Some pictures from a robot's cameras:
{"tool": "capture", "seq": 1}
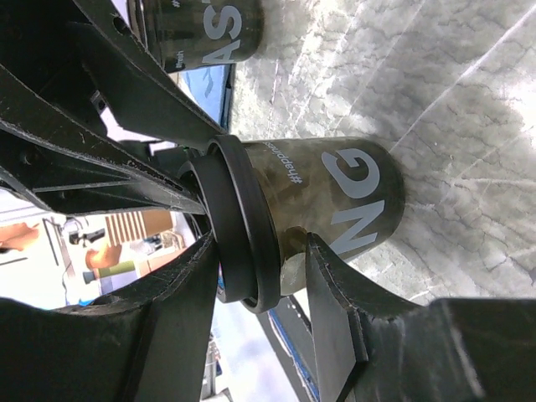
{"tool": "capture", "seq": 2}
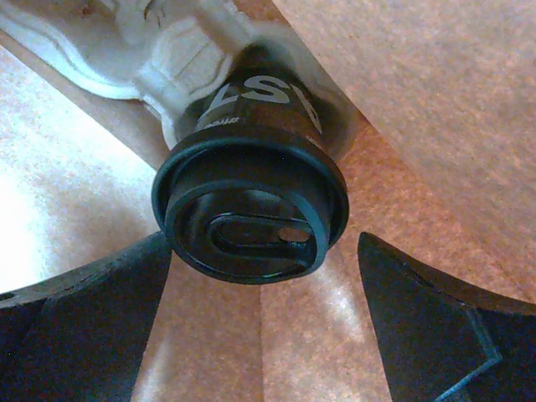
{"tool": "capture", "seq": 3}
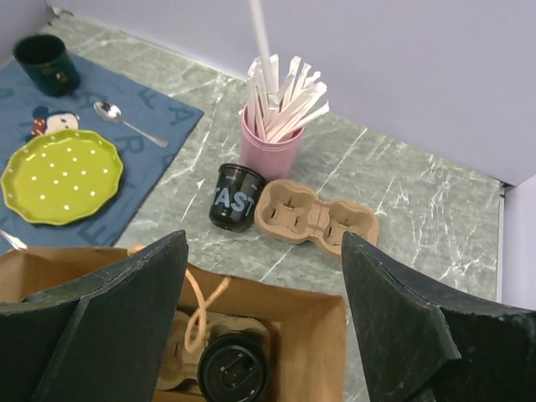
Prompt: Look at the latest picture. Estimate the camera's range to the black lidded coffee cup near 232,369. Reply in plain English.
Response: Maybe 39.6 cm.

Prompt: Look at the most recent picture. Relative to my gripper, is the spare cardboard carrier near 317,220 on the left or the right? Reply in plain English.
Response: Right, no doubt.

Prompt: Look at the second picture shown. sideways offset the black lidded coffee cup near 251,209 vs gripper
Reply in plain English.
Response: Estimate: 0.3 cm left.

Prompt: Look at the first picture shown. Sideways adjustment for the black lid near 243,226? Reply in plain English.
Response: Close to 0.7 cm left.

